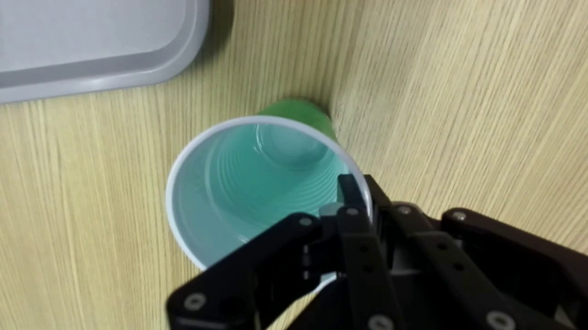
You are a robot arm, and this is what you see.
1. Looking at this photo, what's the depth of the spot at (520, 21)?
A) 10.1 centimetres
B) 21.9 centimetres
B)
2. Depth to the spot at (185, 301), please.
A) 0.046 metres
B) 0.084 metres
B)
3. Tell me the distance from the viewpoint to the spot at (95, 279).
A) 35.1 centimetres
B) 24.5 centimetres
A)
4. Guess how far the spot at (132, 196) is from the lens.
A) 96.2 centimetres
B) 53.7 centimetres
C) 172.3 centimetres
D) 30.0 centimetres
D)
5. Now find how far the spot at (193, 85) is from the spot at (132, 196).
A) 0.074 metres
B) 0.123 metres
B)
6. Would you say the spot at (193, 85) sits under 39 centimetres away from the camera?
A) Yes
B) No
A)
